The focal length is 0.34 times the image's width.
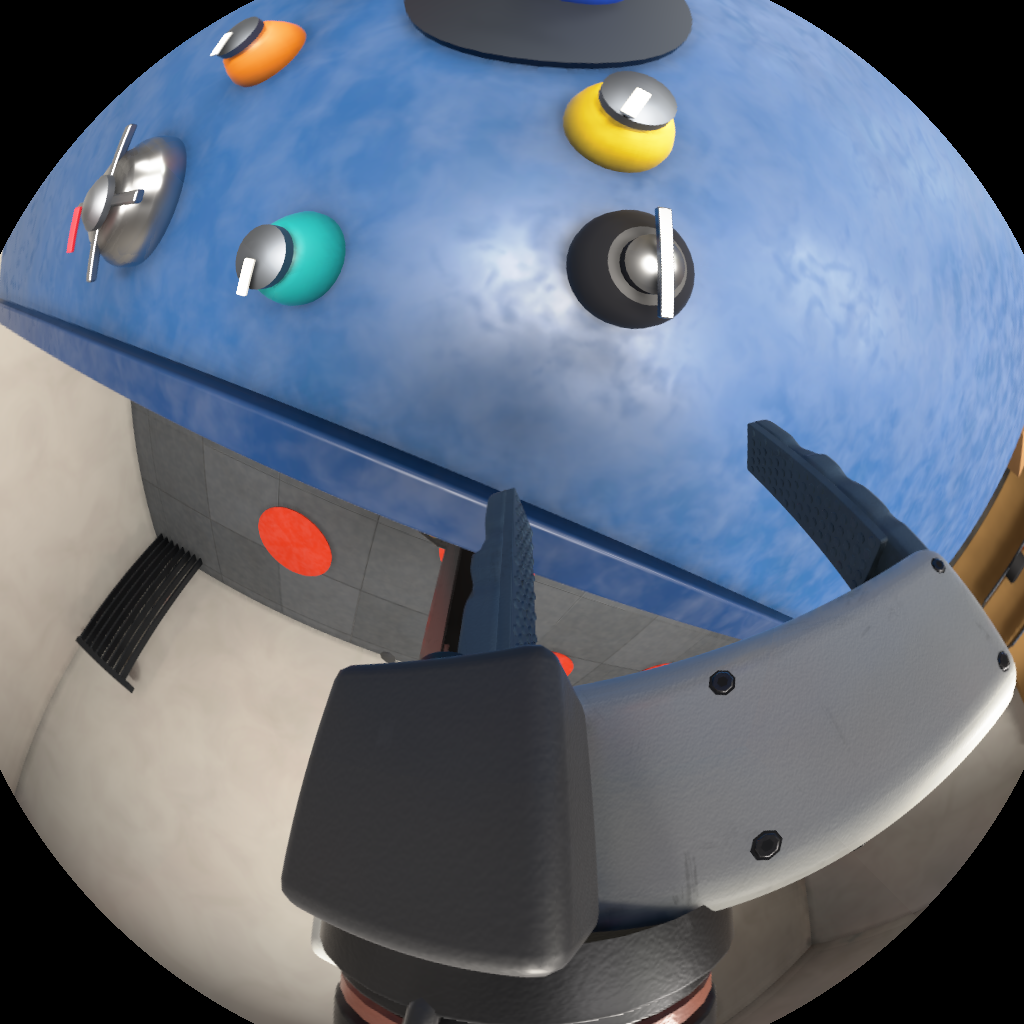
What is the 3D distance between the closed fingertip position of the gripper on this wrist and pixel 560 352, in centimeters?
12.1

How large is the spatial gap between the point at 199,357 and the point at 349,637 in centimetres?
210.4

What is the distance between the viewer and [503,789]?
0.023m

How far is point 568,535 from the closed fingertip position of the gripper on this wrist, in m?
0.129

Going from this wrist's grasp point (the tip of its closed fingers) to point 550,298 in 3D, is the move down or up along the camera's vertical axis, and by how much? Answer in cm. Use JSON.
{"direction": "up", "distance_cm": 12.8}

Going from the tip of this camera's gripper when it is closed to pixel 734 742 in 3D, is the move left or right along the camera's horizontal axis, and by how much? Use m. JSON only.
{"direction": "right", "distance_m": 0.025}

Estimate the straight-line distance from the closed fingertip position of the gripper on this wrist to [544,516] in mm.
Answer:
126

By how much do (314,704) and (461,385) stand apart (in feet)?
6.837

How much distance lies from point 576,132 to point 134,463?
2525 millimetres

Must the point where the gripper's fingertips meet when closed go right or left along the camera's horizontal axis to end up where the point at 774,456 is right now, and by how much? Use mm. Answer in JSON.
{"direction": "right", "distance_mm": 88}

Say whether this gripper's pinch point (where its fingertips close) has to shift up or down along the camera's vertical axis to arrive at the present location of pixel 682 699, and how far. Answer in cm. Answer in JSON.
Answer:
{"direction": "down", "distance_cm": 2.9}

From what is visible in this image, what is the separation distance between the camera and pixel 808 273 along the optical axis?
0.143m

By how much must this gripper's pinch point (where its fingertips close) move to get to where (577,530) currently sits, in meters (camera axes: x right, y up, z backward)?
(0.046, -0.016, -0.132)

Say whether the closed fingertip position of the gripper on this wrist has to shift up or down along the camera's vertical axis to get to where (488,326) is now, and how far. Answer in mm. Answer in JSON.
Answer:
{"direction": "up", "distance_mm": 113}

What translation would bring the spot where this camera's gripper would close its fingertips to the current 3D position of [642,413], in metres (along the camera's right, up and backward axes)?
(0.085, 0.067, -0.085)

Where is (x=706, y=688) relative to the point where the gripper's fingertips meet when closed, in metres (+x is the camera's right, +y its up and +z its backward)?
(0.023, -0.027, 0.096)

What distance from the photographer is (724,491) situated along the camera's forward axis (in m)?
0.255

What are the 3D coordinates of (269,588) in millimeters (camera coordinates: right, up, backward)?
(-1469, -463, -1701)

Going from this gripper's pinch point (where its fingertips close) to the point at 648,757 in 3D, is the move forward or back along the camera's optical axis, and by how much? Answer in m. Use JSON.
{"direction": "back", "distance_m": 0.101}

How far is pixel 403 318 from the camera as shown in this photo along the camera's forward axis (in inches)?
7.41
